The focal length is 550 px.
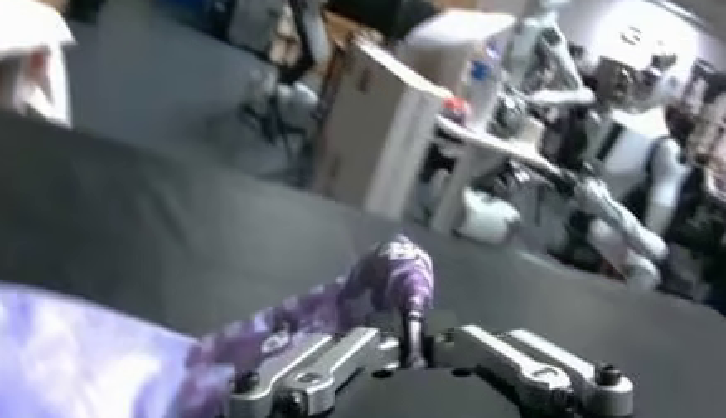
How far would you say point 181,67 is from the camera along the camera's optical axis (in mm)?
4259

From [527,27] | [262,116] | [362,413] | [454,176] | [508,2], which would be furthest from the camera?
[508,2]

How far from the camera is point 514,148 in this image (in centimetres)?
153.8

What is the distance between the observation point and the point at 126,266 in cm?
40.9

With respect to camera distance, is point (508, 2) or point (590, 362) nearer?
point (590, 362)

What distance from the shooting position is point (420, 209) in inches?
125.64

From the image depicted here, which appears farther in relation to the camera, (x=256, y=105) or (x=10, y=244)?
(x=256, y=105)

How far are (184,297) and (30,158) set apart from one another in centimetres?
22.2

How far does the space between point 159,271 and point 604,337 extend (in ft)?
1.56

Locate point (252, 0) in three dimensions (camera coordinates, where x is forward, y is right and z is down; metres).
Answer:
(5.835, -1.182, -2.243)

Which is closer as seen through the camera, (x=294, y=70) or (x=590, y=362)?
(x=590, y=362)

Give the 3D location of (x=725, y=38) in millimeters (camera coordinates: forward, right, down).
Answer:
(5669, 3971, -1859)

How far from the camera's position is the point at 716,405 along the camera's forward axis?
0.56 metres

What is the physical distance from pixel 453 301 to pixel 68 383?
361 millimetres

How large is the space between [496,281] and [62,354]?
0.46 m

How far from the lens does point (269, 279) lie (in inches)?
18.16

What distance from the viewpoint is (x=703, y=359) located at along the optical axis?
658 mm

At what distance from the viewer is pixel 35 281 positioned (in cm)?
36.1

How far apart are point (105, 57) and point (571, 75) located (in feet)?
10.00

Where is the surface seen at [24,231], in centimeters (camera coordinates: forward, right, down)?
(40.2, -24.3, 1.6)

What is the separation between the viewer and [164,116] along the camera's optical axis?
312.0 centimetres

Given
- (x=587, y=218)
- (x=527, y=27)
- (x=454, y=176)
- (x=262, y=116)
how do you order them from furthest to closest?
(x=262, y=116)
(x=527, y=27)
(x=587, y=218)
(x=454, y=176)

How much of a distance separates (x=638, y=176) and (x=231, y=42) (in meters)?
5.04
